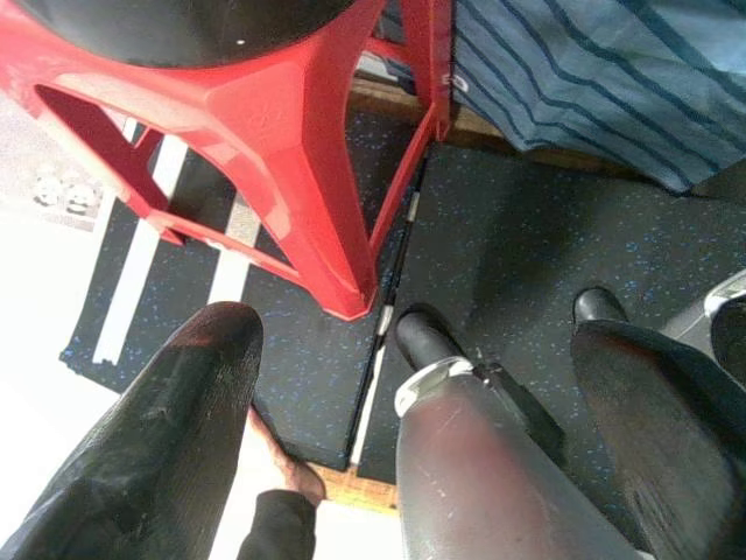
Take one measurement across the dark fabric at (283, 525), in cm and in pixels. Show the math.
Real size ≈ 7.9 cm
Edges: (253, 525), (314, 525)
Apparent size = 314 - 253 = 61 px
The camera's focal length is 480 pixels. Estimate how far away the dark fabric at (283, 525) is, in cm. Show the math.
Distance from the camera = focal length · real size / apparent size = 480 · 7.9 / 61 = 62.2 cm
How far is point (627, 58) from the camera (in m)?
0.39
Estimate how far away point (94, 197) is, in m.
0.80
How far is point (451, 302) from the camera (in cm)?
66.8
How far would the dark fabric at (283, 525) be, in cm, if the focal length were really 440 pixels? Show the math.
Distance from the camera = focal length · real size / apparent size = 440 · 7.9 / 61 = 57.0 cm
